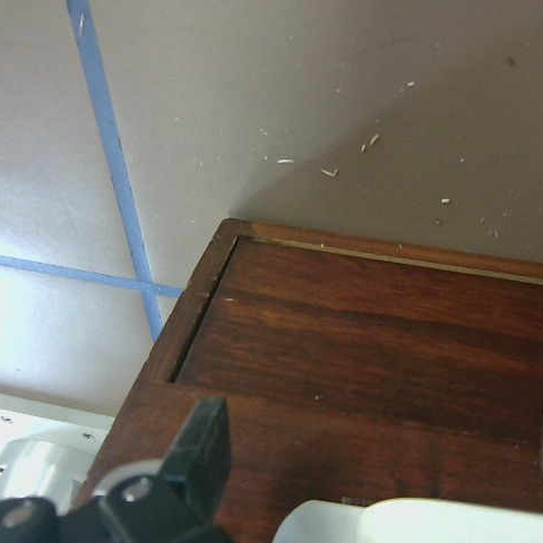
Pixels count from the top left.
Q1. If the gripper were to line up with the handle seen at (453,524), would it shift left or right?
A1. Right, that's it.

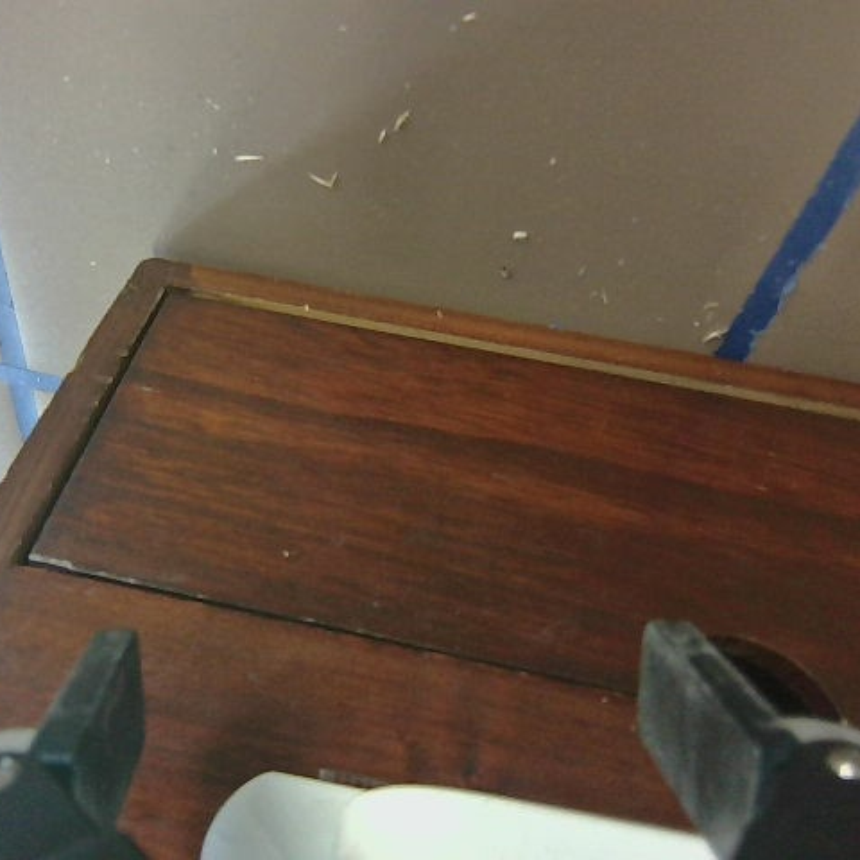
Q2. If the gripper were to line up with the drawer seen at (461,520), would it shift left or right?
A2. Right, that's it.

